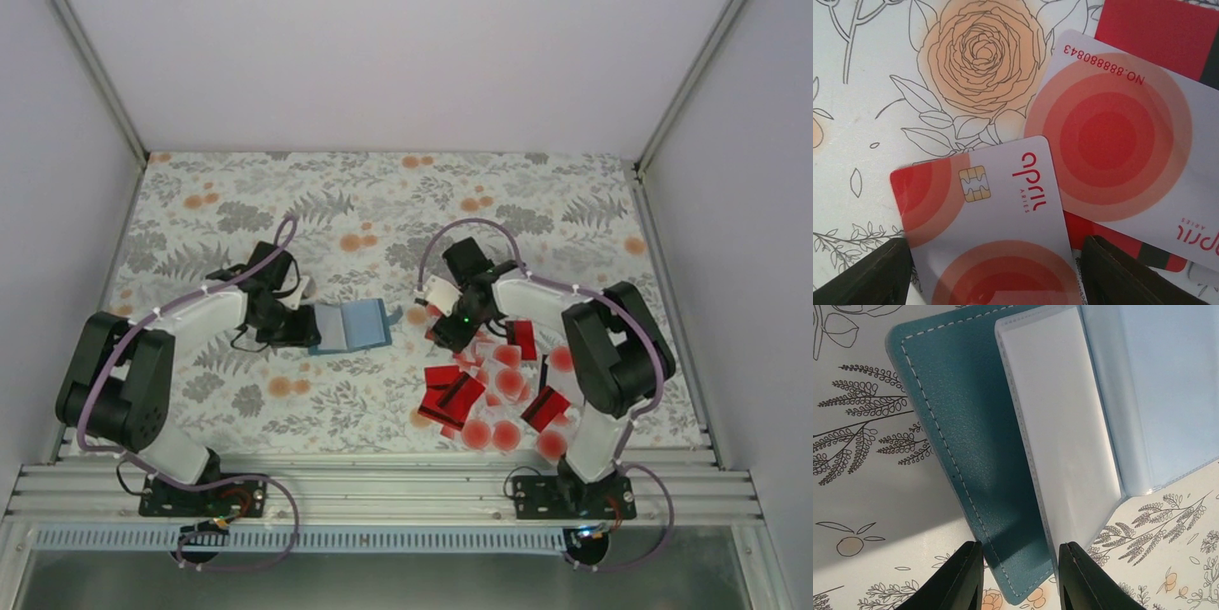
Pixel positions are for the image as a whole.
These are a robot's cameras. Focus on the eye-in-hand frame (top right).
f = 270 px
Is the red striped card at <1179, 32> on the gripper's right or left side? Right.
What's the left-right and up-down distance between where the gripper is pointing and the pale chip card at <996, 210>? Left 0.1 centimetres; up 1.4 centimetres.
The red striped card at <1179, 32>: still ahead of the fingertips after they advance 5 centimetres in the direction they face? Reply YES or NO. NO.
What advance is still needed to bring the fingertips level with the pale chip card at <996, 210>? 0.5 centimetres.
